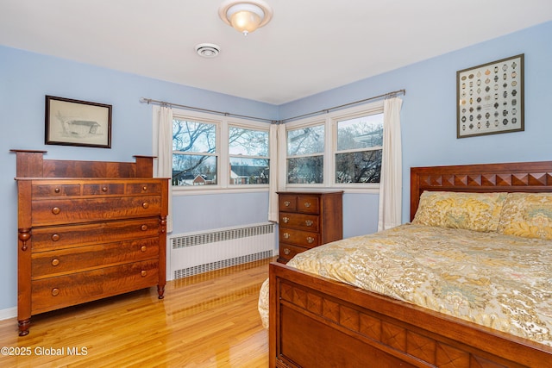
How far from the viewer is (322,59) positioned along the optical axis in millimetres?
2912

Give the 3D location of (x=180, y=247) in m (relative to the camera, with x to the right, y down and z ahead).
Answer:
(-1.18, 0.79, 3.53)

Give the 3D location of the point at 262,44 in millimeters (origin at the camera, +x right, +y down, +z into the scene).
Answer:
(-120, -1252, 2555)

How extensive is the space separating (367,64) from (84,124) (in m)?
3.01

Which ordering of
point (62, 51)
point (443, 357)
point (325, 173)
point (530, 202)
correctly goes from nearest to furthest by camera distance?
point (443, 357)
point (530, 202)
point (62, 51)
point (325, 173)

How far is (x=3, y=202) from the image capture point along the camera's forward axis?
2518 mm

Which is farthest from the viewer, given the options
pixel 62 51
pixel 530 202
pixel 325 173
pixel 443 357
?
pixel 325 173

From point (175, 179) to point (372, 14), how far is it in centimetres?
274

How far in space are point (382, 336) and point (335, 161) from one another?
2.89m

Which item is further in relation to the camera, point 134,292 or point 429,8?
point 134,292

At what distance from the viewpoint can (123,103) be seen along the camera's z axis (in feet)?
10.3

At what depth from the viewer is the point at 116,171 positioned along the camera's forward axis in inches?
120

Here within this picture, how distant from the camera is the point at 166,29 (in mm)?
2299

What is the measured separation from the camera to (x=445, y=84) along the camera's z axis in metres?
2.81

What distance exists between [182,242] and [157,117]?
1545 millimetres

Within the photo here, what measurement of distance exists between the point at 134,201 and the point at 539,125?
3.57m

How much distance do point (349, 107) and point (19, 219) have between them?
137 inches

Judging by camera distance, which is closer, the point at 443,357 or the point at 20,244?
the point at 443,357

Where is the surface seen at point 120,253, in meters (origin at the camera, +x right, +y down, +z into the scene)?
(-1.44, 0.65, 2.64)

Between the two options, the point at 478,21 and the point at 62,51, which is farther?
the point at 62,51

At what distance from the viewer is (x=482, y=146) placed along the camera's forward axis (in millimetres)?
2592

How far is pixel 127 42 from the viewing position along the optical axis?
8.20 ft

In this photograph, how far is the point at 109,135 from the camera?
3035mm
